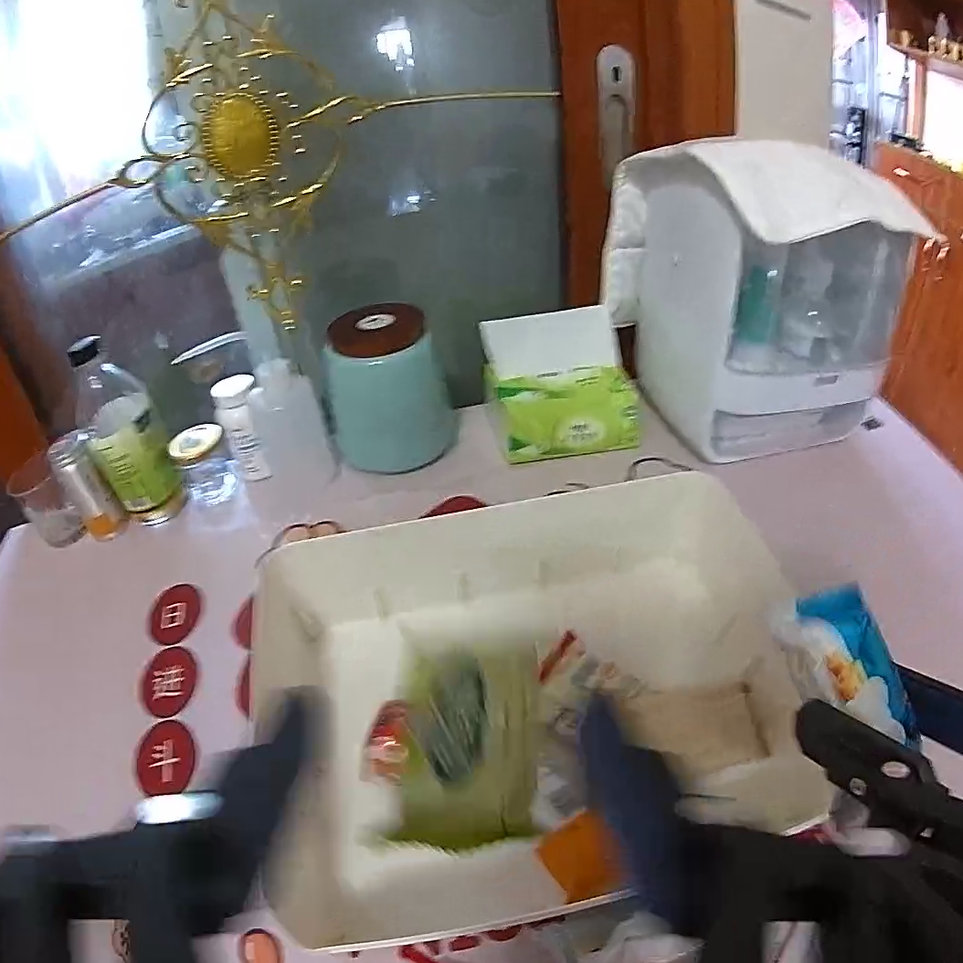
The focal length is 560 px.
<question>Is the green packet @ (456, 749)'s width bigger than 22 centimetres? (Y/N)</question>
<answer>N</answer>
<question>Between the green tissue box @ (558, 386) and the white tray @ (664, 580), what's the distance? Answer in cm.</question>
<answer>19.6</answer>
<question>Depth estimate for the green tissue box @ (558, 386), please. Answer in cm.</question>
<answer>47.8</answer>
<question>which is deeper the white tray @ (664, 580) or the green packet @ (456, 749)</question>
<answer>white tray</answer>
